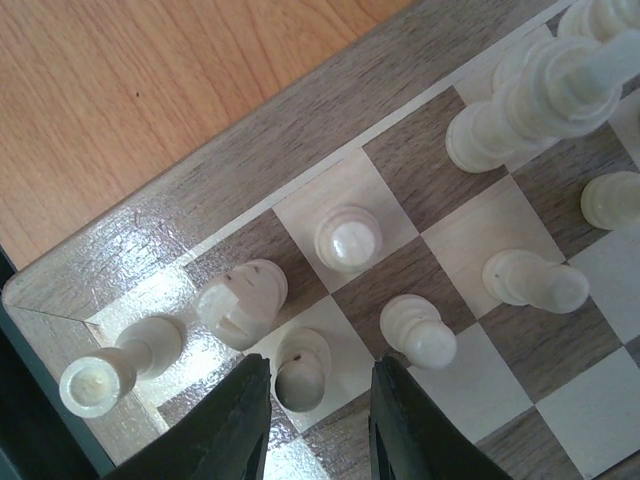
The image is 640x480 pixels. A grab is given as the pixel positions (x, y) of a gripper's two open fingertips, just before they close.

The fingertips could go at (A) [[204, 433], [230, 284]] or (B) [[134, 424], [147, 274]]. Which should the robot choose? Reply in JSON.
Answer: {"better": "B", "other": "slips"}

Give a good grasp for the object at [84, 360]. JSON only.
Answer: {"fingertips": [[78, 339], [206, 361]]}

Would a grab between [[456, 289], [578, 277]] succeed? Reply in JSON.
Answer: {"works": true}

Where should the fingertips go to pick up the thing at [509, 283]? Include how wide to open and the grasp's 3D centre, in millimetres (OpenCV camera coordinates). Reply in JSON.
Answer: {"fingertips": [[479, 235], [552, 322]], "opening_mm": 31, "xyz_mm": [52, 11, 104]}

